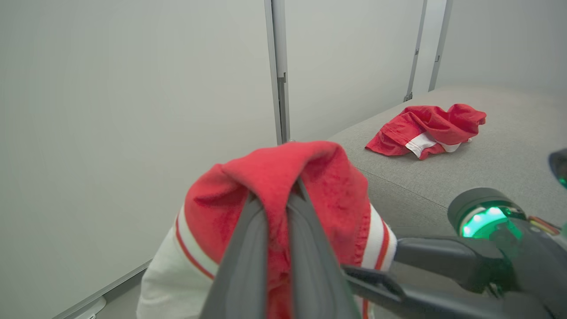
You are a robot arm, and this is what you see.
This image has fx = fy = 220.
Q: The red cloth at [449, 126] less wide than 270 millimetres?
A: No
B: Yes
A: B
